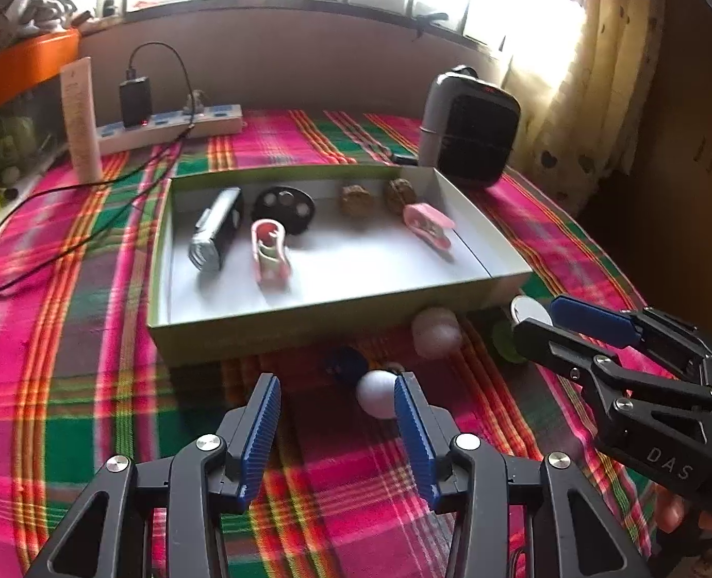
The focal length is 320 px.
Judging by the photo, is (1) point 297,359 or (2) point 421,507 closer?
(2) point 421,507

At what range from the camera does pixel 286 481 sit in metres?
0.118

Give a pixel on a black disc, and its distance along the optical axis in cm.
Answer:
(283,202), 21.7 cm

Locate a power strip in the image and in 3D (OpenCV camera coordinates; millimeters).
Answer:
(172, 128), at (-231, -211, 321)

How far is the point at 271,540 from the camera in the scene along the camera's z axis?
98 mm

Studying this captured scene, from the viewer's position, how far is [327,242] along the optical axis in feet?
0.759

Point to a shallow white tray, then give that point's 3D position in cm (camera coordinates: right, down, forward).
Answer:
(481,264), at (10.6, -2.1, 25.3)

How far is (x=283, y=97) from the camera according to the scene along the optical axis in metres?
0.511

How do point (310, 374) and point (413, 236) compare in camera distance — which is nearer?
point (310, 374)

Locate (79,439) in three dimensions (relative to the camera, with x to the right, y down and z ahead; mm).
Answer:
(-138, 75, 100)

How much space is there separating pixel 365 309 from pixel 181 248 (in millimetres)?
139

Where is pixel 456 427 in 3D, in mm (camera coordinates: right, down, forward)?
(30, 41, 85)

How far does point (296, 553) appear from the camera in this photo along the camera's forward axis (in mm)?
96

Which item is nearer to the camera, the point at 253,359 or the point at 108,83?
the point at 253,359

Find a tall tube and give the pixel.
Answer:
(82,120)

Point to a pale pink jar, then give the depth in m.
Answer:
(435,331), 0.165 m

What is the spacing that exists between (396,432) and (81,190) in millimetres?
373

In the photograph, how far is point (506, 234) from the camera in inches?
11.91

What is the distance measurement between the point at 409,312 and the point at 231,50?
55.2 centimetres

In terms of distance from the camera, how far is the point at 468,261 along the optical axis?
0.251 m

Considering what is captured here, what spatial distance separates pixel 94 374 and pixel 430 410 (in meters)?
0.170

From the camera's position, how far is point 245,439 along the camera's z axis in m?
0.076
